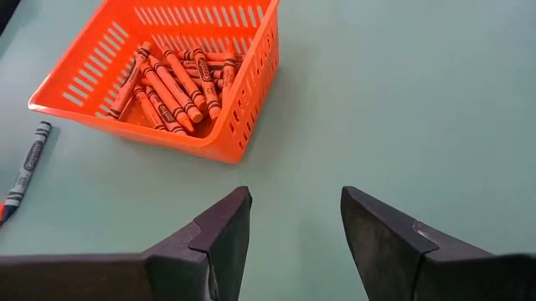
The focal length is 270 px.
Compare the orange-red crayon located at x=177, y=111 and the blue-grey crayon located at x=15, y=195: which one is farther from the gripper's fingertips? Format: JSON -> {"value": "blue-grey crayon"}
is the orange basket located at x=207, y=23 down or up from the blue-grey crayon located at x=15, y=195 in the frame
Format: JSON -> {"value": "up"}
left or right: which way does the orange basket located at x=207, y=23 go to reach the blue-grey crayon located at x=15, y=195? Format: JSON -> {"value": "left"}
